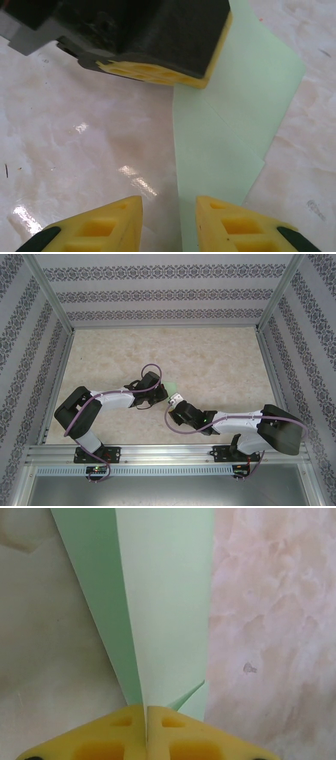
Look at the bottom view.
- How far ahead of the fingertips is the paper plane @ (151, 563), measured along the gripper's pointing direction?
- It's 0.054m.
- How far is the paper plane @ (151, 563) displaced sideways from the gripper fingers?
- Looks like 0.001m right.
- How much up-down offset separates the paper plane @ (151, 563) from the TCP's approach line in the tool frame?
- Estimate: 0.027m up.
